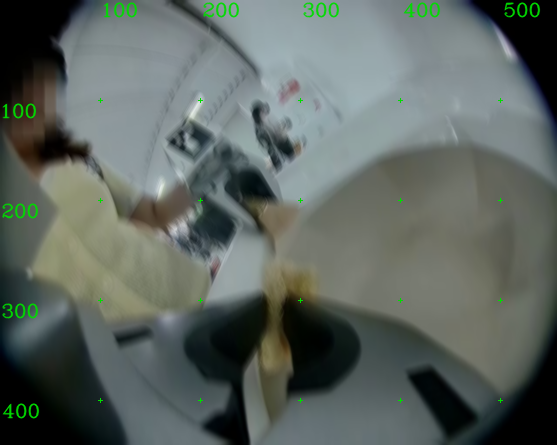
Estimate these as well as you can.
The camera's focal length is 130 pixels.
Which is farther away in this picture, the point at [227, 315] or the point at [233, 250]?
the point at [233, 250]
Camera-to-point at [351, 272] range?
137 mm
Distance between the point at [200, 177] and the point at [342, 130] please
302 mm
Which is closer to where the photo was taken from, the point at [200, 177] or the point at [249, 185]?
the point at [200, 177]
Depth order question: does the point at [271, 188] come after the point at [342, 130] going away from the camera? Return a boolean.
false
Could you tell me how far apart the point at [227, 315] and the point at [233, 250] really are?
131 mm
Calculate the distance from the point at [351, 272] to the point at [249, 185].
203 mm
